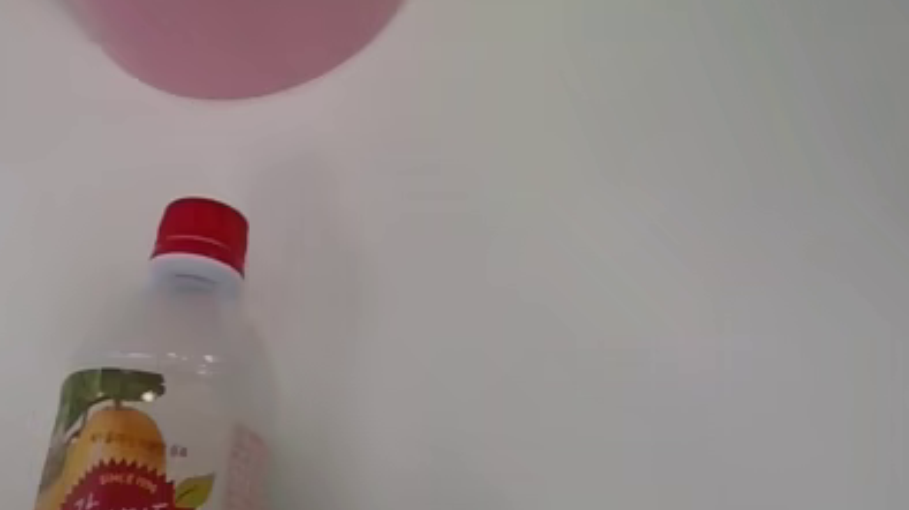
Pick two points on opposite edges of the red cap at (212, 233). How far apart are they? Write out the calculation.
Real span ≈ 2.9 cm
Endpoints: (160, 224), (246, 240)
Span in pixels = √((246 − 160)² + (240 − 224)²) = 87 px
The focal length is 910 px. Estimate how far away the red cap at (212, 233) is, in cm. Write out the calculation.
Distance from the camera = focal length × real span ÷ span in pixels = 910 × 2.9 ÷ 87 = 30.3 cm
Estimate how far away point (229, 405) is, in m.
0.268
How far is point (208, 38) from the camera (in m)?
0.343
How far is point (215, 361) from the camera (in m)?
0.273
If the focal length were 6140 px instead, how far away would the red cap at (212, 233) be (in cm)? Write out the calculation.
Distance from the camera = focal length × real span ÷ span in pixels = 6140 × 2.9 ÷ 87 = 204.7 cm
